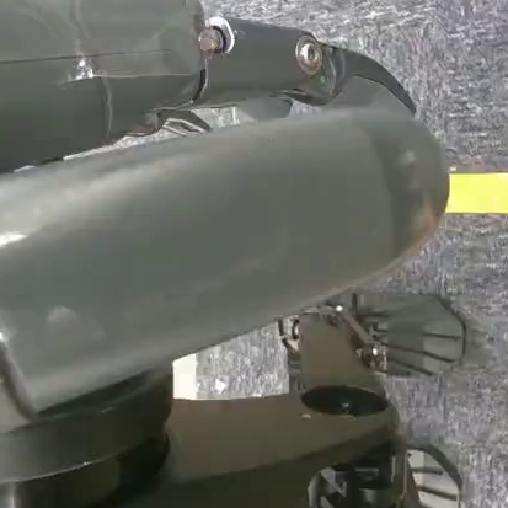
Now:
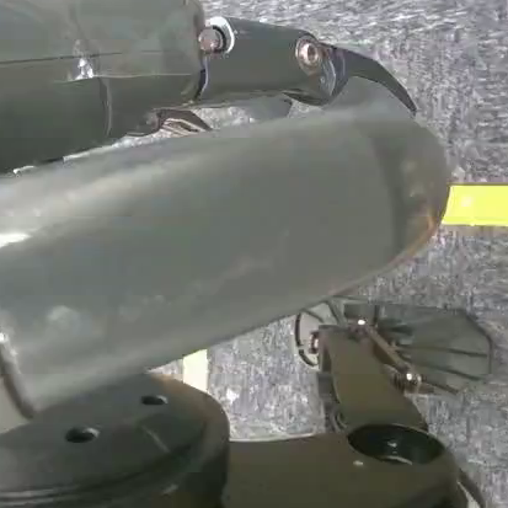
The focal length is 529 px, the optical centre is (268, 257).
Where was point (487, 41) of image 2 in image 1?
[455, 35]
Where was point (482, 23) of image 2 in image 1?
[450, 18]
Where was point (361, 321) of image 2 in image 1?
[339, 308]
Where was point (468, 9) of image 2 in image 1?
[435, 4]
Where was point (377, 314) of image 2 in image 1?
[355, 301]
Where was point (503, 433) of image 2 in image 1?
[479, 414]
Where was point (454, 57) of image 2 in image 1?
[424, 51]
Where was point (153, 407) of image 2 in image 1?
hidden
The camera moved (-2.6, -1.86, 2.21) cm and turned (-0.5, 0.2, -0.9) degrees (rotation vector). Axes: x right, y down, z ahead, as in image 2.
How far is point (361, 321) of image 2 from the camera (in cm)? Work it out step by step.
Same point in image 1: (339, 308)
Lens distortion: small
Without the rotation = (339, 308) rotated by (0.5, -0.2, 0.9) degrees = (336, 304)
Shift in x = 336 − 361 = -25 px
Pixels from centre = 336 − 268 = 68 px
Depth = (focal length × move right − pixels from centre × move ahead) ÷ shift = (529 × (-2.6) − 68 × 2.21) ÷ (-25) = (-1375.4 − 150.28) ÷ (-25) = -1525.68 ÷ (-25) = 61.0 cm
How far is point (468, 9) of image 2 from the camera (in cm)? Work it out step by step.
Same point in image 1: (435, 4)
Lens distortion: small
Without the rotation = (435, 4) rotated by (0.5, -0.2, 0.9) degrees = (438, 1)
Shift in x = 438 − 468 = -30 px
Pixels from centre = 438 − 268 = 170 px
Depth = (focal length × move right − pixels from centre × move ahead) ÷ shift = (529 × (-2.6) − 170 × 2.21) ÷ (-30) = (-1375.4 − 375.7) ÷ (-30) = -1751.1 ÷ (-30) = 58.4 cm
